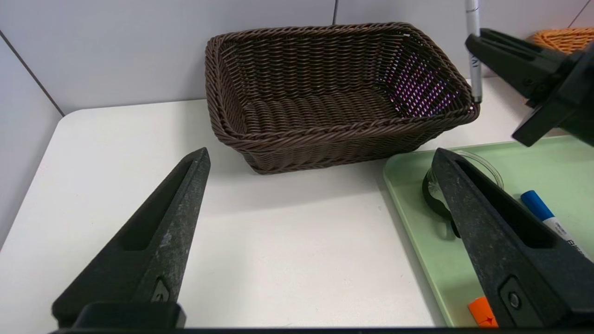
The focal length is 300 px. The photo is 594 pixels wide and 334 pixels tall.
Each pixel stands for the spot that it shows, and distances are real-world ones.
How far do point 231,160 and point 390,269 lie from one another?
9.07 inches

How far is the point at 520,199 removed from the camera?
0.37m

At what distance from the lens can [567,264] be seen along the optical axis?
0.223 ft

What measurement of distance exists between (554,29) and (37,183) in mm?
782

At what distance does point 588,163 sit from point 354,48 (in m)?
0.36

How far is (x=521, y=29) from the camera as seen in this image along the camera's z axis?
472 mm

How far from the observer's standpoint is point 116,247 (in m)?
0.07

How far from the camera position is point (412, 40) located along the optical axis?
41.9 centimetres

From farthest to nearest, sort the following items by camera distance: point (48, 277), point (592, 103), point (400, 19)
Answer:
1. point (400, 19)
2. point (48, 277)
3. point (592, 103)

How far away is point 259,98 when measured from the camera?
45.2cm

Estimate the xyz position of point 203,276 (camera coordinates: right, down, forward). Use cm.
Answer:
(-9.1, 11.2, 30.1)

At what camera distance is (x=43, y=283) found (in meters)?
0.29

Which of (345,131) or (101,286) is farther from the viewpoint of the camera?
(345,131)

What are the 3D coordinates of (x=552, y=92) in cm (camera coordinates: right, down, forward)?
(19.5, -5.5, 22.4)

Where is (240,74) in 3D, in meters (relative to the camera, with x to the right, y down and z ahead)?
(-0.075, -0.125, 0.416)

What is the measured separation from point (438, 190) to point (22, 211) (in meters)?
0.47

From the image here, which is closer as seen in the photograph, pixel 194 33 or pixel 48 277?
pixel 48 277

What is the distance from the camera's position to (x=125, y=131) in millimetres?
417

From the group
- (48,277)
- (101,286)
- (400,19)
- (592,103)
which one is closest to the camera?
(101,286)

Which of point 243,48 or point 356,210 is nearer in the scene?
point 356,210

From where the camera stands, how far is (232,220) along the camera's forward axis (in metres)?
0.34

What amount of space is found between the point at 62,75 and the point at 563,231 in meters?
0.64

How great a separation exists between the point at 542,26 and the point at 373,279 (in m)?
0.49
